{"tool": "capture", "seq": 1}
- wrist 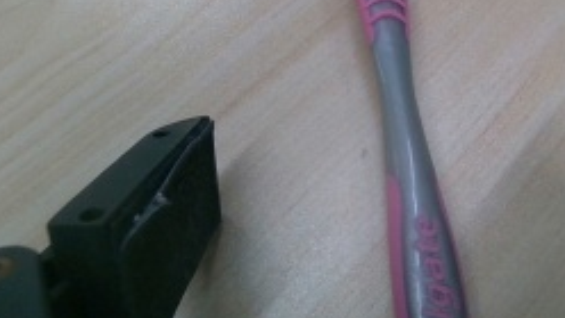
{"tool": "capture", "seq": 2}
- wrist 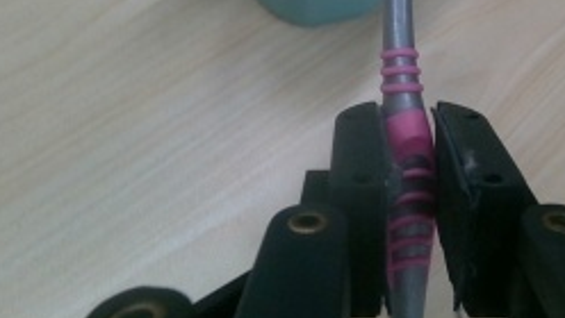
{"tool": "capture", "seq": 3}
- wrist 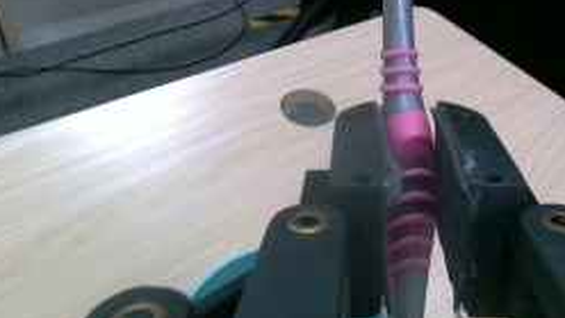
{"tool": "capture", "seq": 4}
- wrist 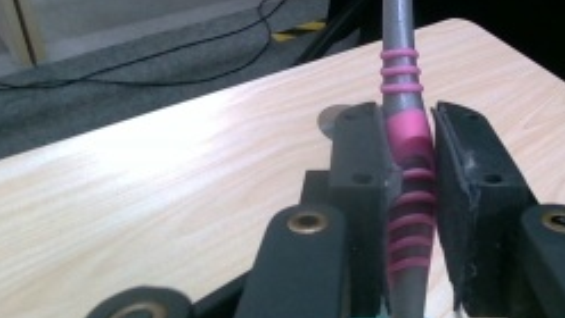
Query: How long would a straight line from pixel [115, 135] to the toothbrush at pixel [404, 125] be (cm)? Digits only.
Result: 31.4
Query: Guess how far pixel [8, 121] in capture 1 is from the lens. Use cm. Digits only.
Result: 12.6
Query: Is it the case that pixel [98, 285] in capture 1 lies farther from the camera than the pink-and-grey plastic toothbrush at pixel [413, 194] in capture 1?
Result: No
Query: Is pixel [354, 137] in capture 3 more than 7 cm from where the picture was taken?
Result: Yes
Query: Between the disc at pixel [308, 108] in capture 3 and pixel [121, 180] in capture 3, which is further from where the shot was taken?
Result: disc at pixel [308, 108] in capture 3
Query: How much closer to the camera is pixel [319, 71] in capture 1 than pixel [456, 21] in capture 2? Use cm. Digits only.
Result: 10.9
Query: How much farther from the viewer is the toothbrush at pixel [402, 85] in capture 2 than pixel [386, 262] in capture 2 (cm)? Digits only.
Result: 2.3
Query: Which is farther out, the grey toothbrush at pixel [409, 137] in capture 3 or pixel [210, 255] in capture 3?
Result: pixel [210, 255] in capture 3
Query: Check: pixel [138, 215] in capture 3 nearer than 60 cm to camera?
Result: Yes
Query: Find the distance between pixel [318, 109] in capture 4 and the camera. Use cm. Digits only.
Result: 41.7
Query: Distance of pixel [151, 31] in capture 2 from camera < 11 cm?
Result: No
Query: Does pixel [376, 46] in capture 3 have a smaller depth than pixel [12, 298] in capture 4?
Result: No
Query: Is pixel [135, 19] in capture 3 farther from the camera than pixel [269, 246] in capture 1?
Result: Yes
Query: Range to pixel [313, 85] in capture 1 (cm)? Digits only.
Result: 11.9
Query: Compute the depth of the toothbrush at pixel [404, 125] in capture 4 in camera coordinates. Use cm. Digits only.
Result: 10.1
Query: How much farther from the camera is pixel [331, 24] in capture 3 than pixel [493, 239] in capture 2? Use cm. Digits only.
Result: 153.9
